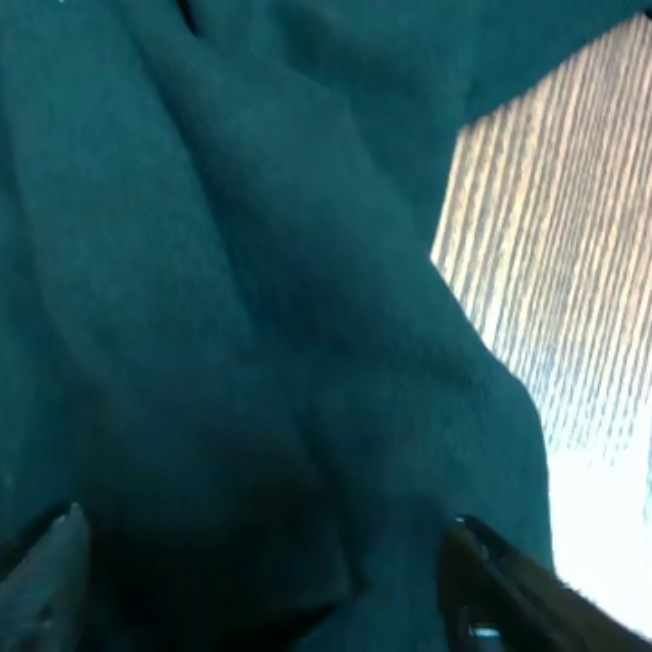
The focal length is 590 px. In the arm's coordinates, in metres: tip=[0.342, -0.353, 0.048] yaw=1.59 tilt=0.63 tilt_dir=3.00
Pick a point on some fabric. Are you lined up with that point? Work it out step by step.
Fabric: at (220, 373)
Where the gripper would land if lowered vertically: (250, 514)
Gap right in the picture ≈ -0.007 m
Gap up in the picture ≈ 0.027 m
Picture right, in the arm's axes = (cos(yaw), sin(yaw)) = (cos(1.59), sin(1.59)) = (-0.019, 1.000)
Picture up, in the arm's axes = (-sin(yaw), cos(yaw)) = (-1.000, -0.019)
Move = gap right × picture right + gap up × picture up = -0.007 × (-0.019, 1.000) + 0.027 × (-1.000, -0.019) = (-0.027, -0.008) m
New position = tip + move = (0.342, -0.353) + (-0.027, -0.008) = (0.315, -0.361) m
Distance to move = √((-0.027)² + (-0.008)²) = 0.028 m
Lined up (within 0.02 m)? 0.028 ≥ 0.02, so no
